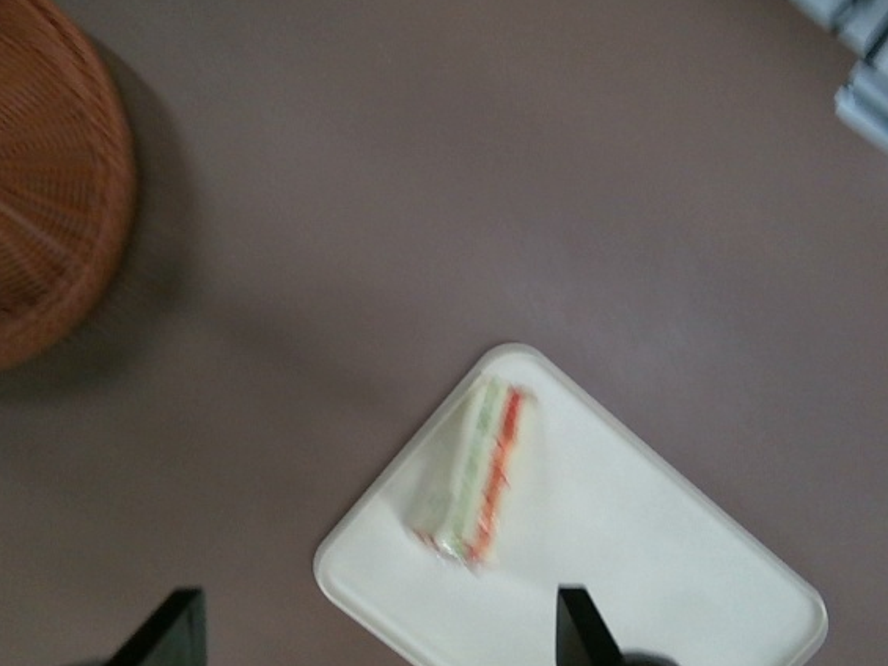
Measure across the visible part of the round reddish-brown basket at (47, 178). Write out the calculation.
Actual size ≈ 23.1 cm
Edges: (47, 0), (47, 346)
Size in the image = 346 − 0 = 346 px
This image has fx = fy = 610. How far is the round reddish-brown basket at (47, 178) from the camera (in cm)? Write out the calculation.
Depth = focal length × actual size / size in the image = 610 × 23.1 / 346 = 40.7 cm
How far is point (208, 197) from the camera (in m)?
0.469
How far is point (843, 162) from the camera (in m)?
0.477
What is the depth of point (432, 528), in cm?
44.0
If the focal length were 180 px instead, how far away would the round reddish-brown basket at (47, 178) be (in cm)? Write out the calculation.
Depth = focal length × actual size / size in the image = 180 × 23.1 / 346 = 12.0 cm
